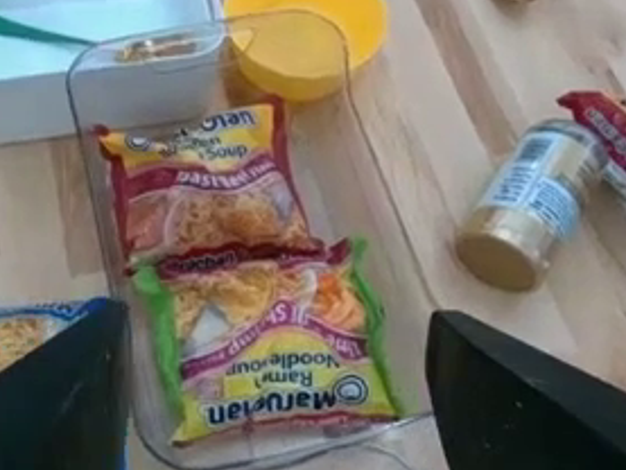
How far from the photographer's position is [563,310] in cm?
51.2

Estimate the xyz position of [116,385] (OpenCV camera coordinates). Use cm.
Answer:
(-2.5, 1.9, 9.1)

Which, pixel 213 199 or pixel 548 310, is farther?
pixel 548 310

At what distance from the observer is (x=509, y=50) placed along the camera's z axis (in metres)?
0.606

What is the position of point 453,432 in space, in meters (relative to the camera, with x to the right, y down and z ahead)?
(0.018, 0.026, 0.100)

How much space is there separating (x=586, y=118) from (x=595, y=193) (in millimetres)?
57

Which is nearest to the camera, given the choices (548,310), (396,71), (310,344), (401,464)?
(310,344)

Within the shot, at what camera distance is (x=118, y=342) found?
0.299 feet

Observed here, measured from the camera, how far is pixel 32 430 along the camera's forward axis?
0.065m

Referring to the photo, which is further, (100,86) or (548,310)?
(548,310)

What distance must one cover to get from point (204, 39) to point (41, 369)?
1.336ft

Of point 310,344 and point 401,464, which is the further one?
point 401,464

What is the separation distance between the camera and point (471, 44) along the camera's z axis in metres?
0.603

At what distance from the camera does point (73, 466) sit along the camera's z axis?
0.075m

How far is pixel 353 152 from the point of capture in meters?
0.541

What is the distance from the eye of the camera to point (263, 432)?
426 millimetres

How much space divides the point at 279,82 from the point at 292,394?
22.5cm

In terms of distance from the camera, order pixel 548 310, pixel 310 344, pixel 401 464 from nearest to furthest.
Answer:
pixel 310 344 → pixel 401 464 → pixel 548 310

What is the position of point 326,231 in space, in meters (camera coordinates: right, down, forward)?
(0.007, -0.003, 0.509)

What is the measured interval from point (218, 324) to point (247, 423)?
0.058 meters

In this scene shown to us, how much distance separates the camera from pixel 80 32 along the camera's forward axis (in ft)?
1.788

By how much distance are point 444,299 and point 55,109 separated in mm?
286

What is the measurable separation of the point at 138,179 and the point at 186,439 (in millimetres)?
158
